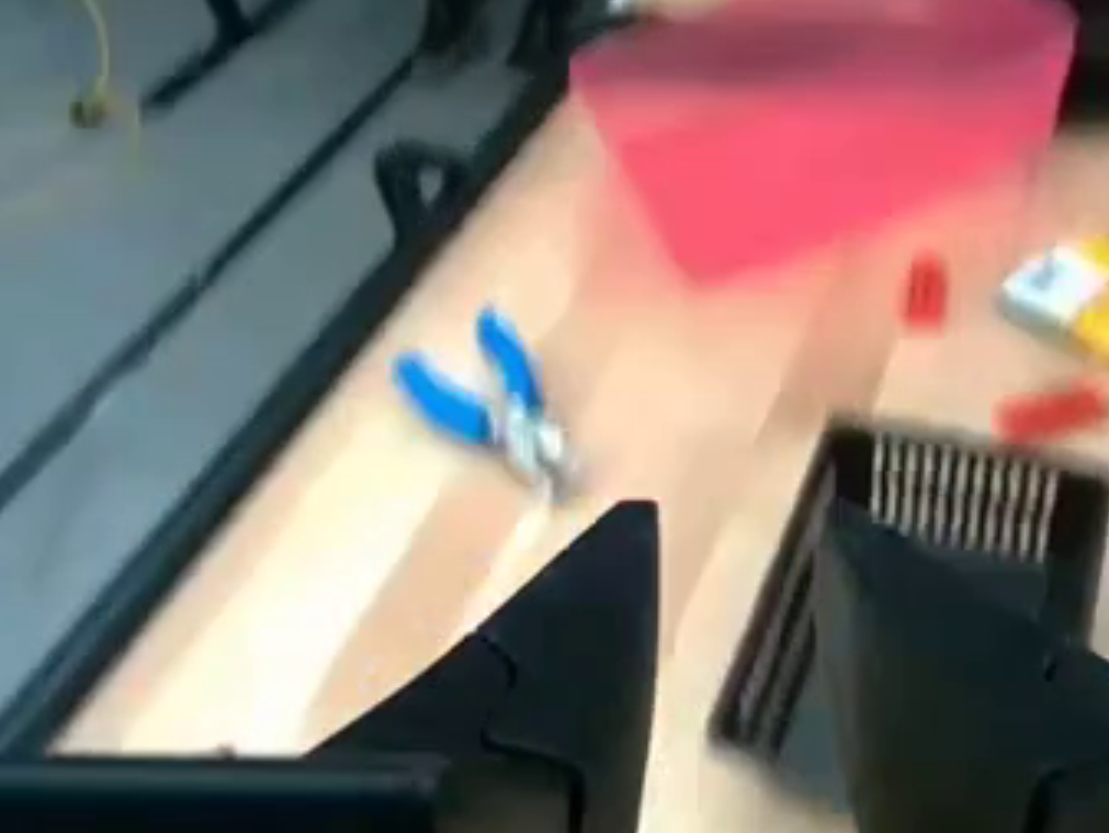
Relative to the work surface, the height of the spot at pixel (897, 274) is 0.0 centimetres.
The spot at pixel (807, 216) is 3.1 centimetres above the work surface.
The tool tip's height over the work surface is 30.4 centimetres.
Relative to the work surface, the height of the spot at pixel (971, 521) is 1.7 centimetres.
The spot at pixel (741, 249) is 1.5 centimetres above the work surface.
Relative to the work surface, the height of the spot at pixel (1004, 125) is 3.2 centimetres.
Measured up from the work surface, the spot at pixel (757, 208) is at 4.3 centimetres.
